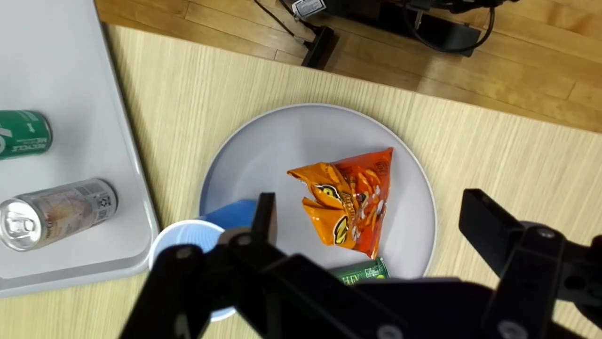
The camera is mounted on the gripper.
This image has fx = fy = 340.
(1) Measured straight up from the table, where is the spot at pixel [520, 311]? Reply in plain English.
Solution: It's 30.3 cm up.
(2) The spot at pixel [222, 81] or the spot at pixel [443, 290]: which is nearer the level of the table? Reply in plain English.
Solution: The spot at pixel [222, 81] is lower.
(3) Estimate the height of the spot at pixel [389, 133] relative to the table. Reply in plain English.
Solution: Its height is 1.7 cm.
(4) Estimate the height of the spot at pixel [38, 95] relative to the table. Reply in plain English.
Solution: It's 0.0 cm up.
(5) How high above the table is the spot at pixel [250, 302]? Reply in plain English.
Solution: Its height is 28.3 cm.
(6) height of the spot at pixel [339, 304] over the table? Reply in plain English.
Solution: It's 30.6 cm up.
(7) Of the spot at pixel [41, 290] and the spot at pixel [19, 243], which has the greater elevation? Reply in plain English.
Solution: It's the spot at pixel [19, 243].
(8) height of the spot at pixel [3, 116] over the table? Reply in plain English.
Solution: Its height is 5.3 cm.
